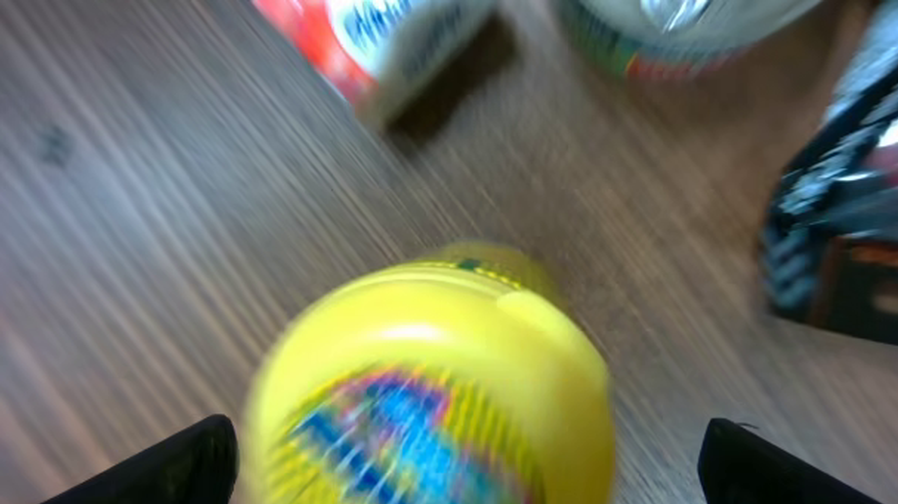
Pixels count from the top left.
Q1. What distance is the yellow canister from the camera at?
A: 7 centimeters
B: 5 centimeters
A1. A

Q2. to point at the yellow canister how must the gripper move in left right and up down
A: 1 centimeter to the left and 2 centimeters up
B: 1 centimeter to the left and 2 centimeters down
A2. A

